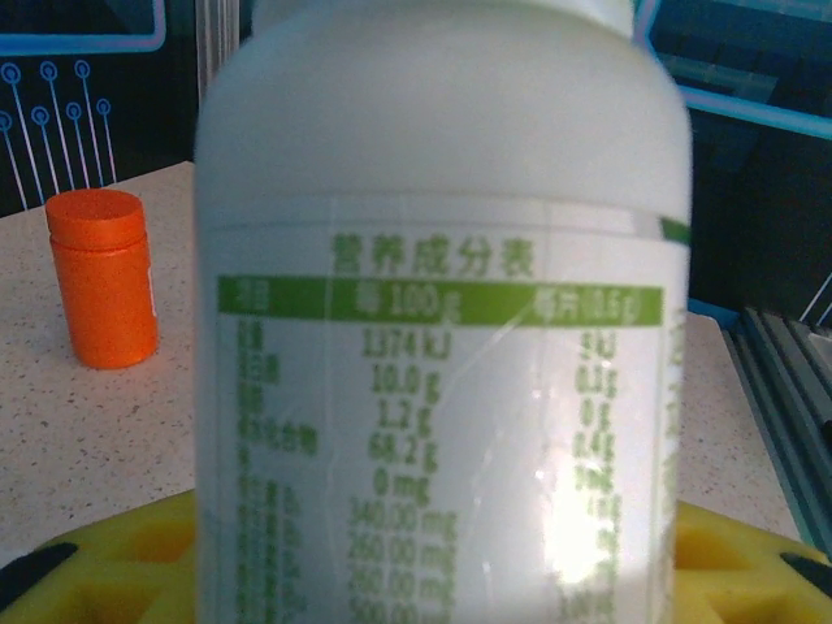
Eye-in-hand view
> Roughly how far is the orange bottle at (x=102, y=280) from the white bottle at (x=442, y=259) in the actual scene? Use meters. Roughly is fine.
0.32
> I'd like the real length of the orange bottle at (x=102, y=280), please. Use meters. Roughly is fine.
0.12
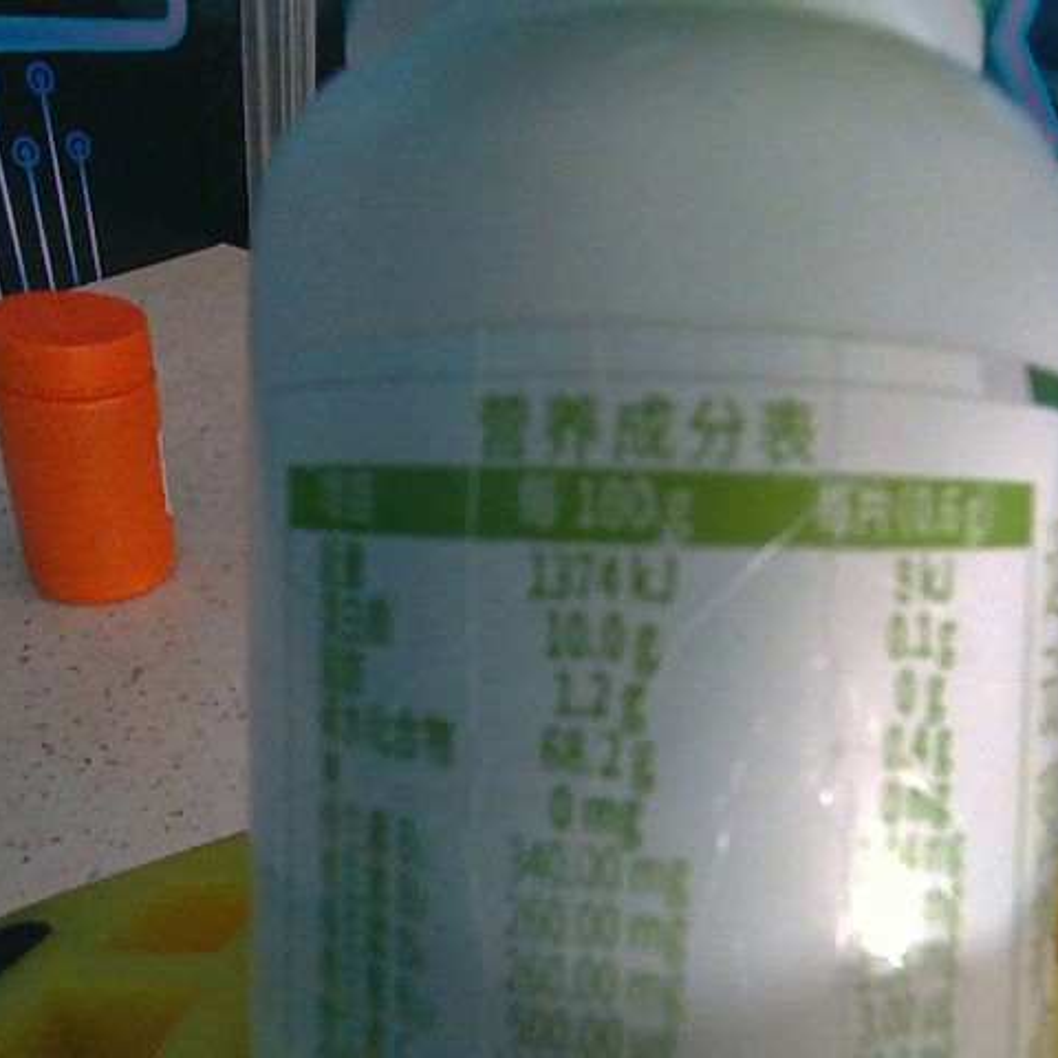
> Roughly how far is the orange bottle at (x=73, y=455) from the white bottle at (x=657, y=554) in the actual scene? Use meters. Roughly is fine.
0.32
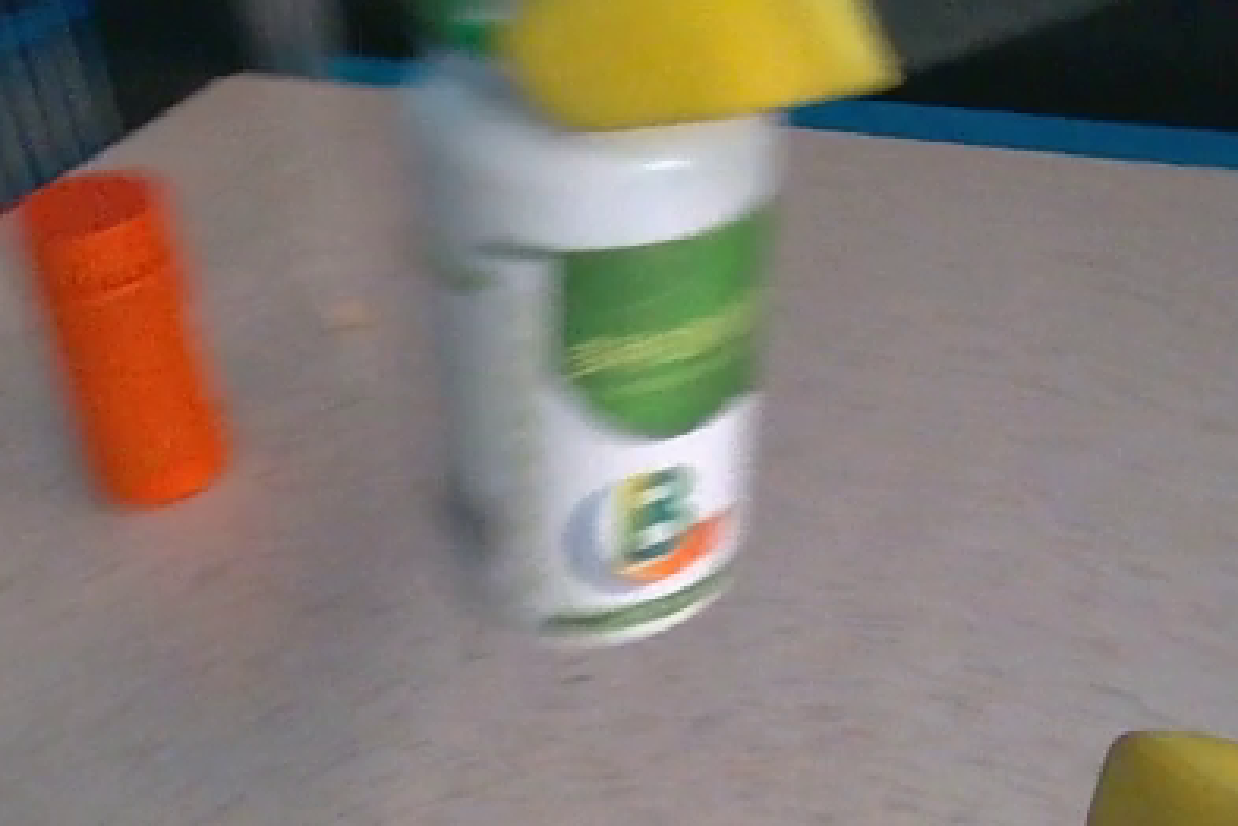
> Roughly how far is the orange bottle at (x=124, y=338) from the white bottle at (x=603, y=379) in the actual scene? Use meters. Roughly is fine.
0.27
